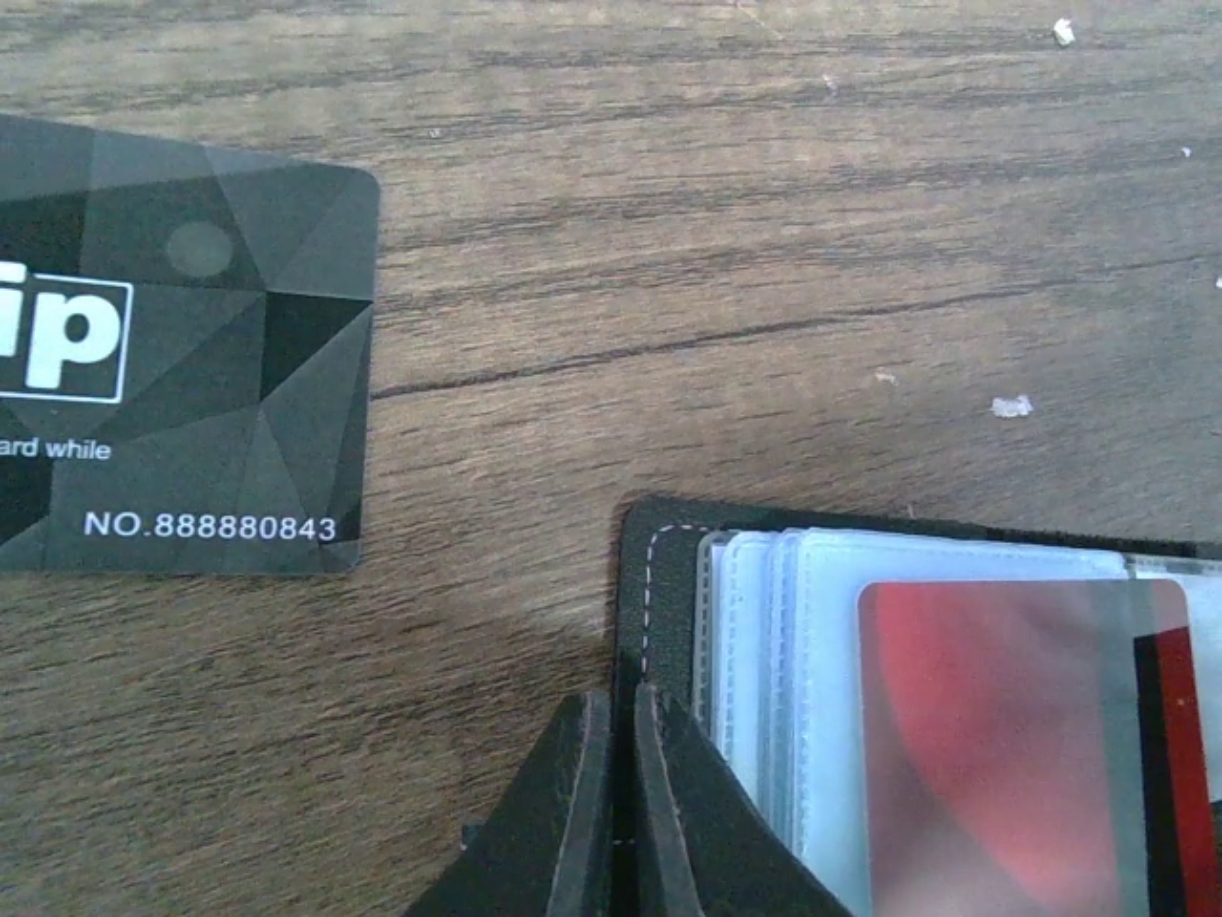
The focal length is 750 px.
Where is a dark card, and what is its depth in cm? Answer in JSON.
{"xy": [188, 285], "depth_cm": 9.1}
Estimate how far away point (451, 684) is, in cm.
9.5
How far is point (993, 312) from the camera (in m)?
0.129
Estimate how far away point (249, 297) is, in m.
0.093
